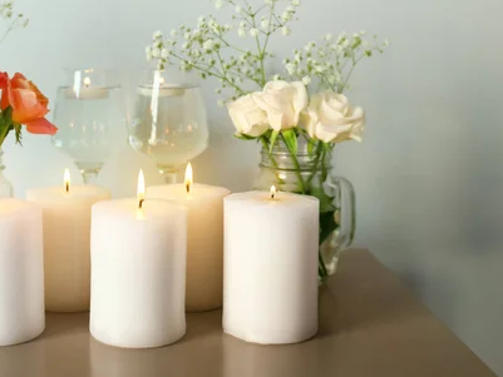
Estimate the stemmed glass at x=89, y=119's real width, not how big it looks in the image.
a: 17 mm
b: 63 mm
c: 33 mm
d: 121 mm
b
How broad is the white pillar candle at x=138, y=272?
a: 342 mm
b: 71 mm
c: 32 mm
d: 156 mm
b
How far is the stemmed glass at x=89, y=119 from where the picture was taken?
a: 1072 mm
b: 2128 mm
c: 540 mm
a
